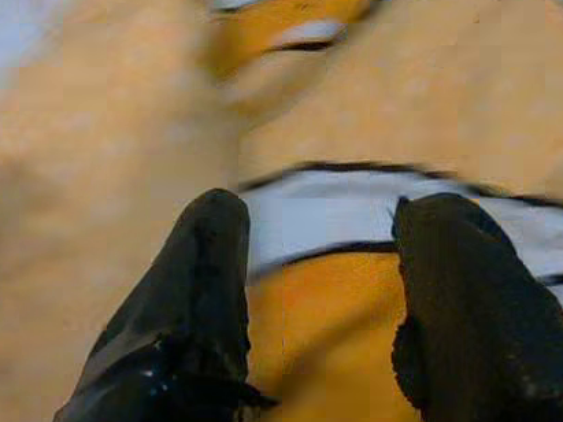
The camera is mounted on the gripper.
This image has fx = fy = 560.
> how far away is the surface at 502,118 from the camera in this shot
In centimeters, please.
Approximately 28.2 cm.
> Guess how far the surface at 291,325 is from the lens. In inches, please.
Approximately 9.3 in.
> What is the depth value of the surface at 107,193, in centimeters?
Approximately 23.0 cm.
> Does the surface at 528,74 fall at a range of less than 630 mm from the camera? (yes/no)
Yes.
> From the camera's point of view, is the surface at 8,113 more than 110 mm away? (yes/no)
Yes.
